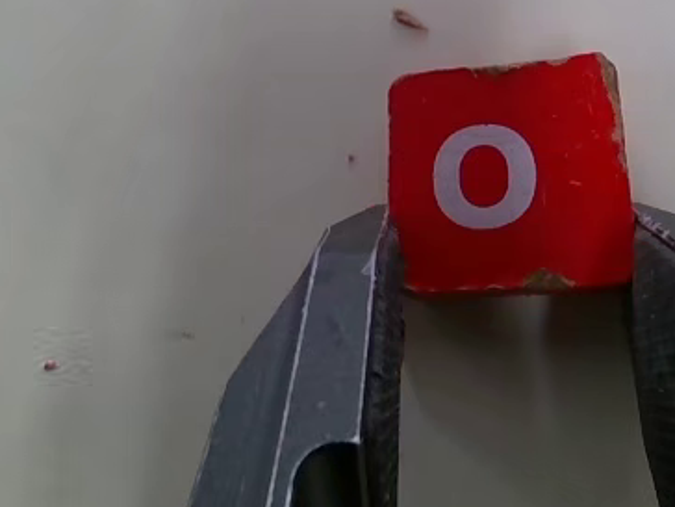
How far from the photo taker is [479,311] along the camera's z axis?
10.4cm

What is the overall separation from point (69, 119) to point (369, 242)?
0.218ft

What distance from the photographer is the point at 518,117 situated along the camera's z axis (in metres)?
0.10

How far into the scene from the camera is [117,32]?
124 mm

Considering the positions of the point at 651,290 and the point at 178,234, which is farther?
the point at 178,234

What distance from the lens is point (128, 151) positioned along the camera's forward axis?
119mm

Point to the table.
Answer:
[75, 12]

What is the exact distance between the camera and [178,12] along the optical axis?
4.83 inches

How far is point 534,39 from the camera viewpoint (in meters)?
0.11

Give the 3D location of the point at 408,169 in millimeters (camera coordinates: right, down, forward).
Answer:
(9, -11, 96)

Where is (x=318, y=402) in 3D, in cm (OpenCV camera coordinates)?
(-0.2, 1.3, 6.5)

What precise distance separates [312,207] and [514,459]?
46mm

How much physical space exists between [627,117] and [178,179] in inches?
2.74

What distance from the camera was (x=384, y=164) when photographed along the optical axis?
11.1 cm

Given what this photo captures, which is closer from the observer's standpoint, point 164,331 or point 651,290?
point 651,290

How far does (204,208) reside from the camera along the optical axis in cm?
11.5

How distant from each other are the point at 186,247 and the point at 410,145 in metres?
0.04
